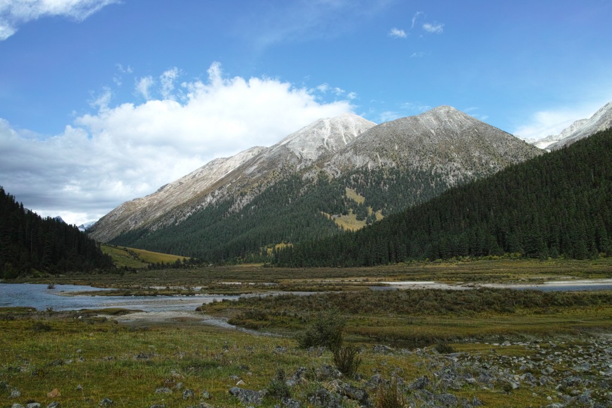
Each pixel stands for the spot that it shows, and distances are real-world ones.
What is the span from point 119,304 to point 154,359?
46.9m

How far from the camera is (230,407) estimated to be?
1005 cm

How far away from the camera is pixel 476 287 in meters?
58.6

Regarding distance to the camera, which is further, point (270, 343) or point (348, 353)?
point (270, 343)

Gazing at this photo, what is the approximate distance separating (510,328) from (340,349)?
63.7ft

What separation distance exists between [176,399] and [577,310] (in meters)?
40.5

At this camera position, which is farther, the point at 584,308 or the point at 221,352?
the point at 584,308

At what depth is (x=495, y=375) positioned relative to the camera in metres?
16.4

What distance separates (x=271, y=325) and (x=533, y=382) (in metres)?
24.6

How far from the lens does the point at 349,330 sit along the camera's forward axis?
31.3 meters

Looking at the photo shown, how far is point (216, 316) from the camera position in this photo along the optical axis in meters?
43.1

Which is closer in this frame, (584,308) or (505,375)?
(505,375)

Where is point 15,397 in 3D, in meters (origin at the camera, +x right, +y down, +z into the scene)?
(-8.26, 5.51, 9.52)

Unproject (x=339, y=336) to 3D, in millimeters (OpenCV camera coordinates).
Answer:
(2247, 8830, 22250)

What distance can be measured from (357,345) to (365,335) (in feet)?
18.2

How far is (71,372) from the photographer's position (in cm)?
1291

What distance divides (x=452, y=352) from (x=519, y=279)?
58810mm

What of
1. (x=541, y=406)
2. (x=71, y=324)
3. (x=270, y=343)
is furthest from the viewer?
(x=71, y=324)

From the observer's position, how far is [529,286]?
58.4 metres

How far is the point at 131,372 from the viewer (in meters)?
13.6

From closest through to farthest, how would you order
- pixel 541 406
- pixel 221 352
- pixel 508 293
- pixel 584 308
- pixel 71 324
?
pixel 541 406, pixel 221 352, pixel 71 324, pixel 584 308, pixel 508 293

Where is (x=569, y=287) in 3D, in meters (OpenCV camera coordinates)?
(43.66, 13.74, 55.31)

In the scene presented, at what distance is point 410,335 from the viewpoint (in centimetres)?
2819
